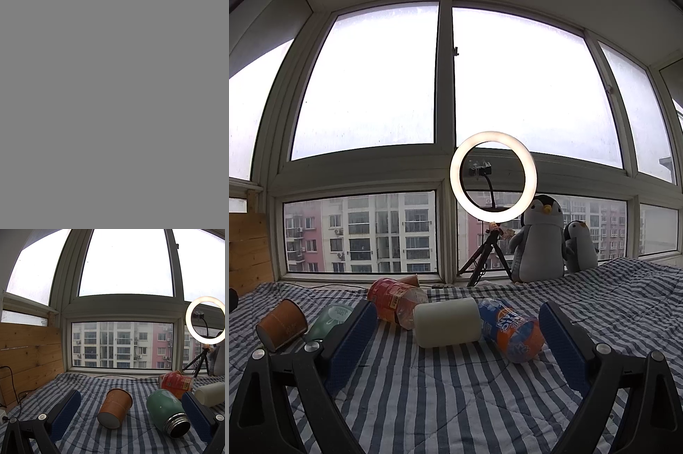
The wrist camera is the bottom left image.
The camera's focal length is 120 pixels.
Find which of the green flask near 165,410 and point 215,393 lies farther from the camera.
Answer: point 215,393
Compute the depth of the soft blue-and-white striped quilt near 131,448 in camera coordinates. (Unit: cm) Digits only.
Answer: 16.1
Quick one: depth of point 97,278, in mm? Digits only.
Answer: 730
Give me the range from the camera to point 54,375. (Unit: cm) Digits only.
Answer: 61.5
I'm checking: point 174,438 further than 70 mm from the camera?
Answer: Yes.
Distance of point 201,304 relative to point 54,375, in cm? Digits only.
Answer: 95.5
